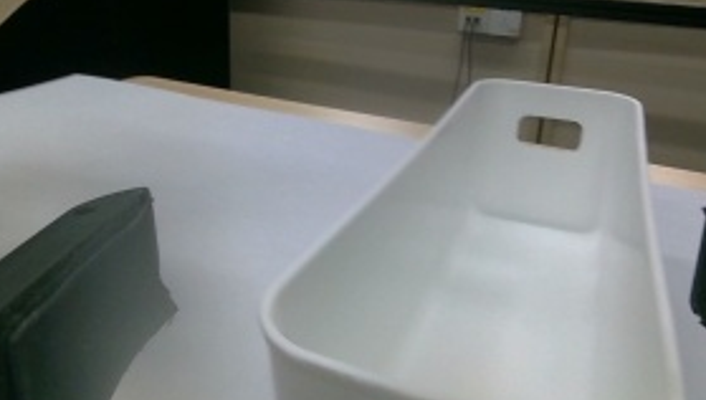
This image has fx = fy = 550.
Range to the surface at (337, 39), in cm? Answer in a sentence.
In camera coordinates, the surface at (337, 39) has a depth of 170.1 centimetres.
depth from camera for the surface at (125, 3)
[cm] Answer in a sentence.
In this image, the depth of the surface at (125, 3) is roughly 155.0 centimetres.
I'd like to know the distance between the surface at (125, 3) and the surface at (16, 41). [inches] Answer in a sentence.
Taking depth into account, the surface at (125, 3) and the surface at (16, 41) are 12.7 inches apart.
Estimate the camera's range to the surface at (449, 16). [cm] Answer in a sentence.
From the lens, the surface at (449, 16) is about 151.8 centimetres away.
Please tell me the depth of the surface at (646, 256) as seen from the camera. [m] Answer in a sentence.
Seen from the camera, the surface at (646, 256) lies at a depth of 0.172 metres.
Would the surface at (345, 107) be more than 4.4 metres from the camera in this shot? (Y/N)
N
